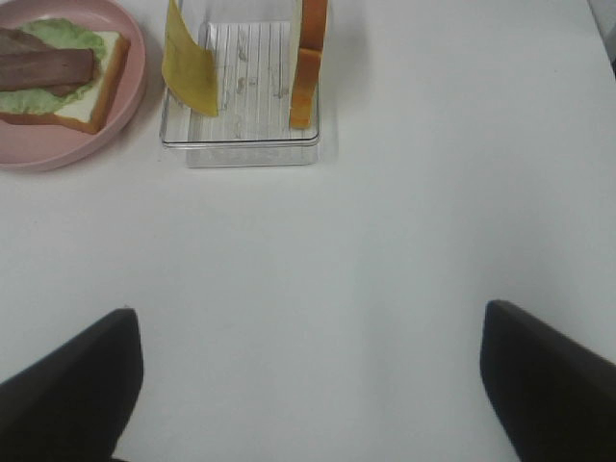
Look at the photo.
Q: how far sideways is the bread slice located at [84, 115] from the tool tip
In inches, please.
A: 7.7 in to the left to line up with the bread slice located at [84, 115].
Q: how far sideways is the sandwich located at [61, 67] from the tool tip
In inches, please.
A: 8.7 in to the left to line up with the sandwich located at [61, 67].
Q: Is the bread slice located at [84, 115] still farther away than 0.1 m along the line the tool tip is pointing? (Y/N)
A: Y
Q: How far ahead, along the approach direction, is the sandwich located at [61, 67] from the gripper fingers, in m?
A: Estimated 0.373 m.
